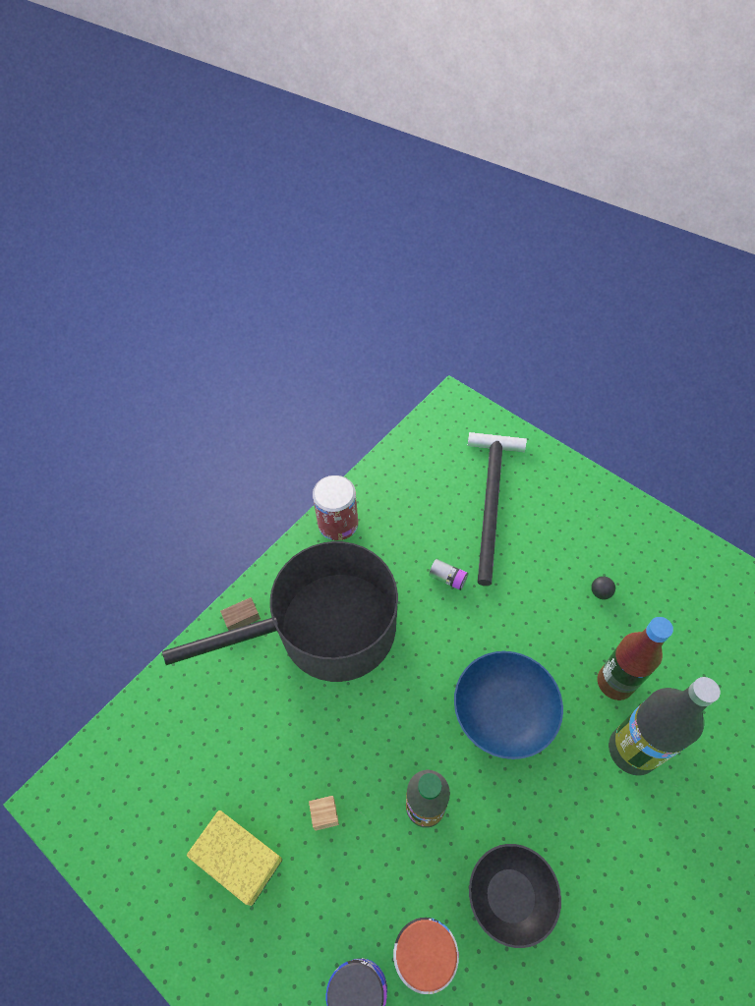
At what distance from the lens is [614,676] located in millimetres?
1073

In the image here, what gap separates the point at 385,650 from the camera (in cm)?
115.0

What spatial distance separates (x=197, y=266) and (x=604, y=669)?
7.880 ft

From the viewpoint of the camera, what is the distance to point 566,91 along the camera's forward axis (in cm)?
279.0

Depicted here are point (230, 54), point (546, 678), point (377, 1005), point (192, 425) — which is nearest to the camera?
point (377, 1005)

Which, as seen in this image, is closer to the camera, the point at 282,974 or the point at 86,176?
the point at 282,974

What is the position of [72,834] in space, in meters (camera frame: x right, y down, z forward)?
(-0.447, 0.486, 1.046)

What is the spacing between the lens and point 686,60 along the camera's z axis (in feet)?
8.14

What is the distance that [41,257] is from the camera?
2.93 metres

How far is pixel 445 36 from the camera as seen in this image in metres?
2.90

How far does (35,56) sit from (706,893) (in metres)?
4.63

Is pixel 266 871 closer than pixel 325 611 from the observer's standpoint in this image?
Yes

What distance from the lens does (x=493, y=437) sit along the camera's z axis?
1377 mm

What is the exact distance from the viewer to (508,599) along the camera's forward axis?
4.026 ft

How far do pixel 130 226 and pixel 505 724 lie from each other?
2.74 m

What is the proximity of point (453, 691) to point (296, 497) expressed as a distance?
1.25 meters

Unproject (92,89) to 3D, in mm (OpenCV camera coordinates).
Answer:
(-1435, -2084, 3601)
